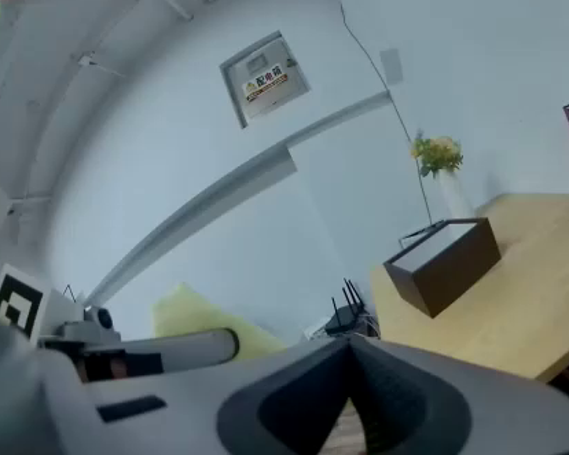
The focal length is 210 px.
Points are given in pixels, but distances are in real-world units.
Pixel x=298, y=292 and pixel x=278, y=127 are 1020 millimetres apart.
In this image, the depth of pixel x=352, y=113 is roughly 1051 millimetres.
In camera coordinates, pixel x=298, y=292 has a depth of 1343 millimetres.
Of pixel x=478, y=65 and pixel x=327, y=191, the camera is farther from pixel x=327, y=191.
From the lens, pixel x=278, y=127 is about 1144 millimetres away.
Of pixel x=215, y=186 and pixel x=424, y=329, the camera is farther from pixel x=215, y=186.
